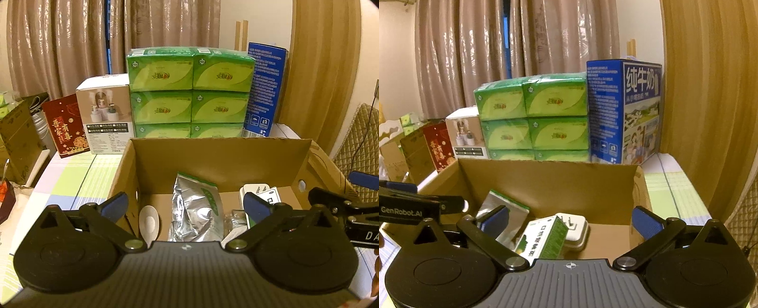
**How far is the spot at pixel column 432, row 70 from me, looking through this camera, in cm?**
about 135.4 cm

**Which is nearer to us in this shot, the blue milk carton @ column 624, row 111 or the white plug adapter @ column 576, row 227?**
the white plug adapter

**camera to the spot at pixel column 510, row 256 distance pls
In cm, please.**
about 5.9 cm

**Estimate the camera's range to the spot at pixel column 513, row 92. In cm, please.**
about 41.0 cm

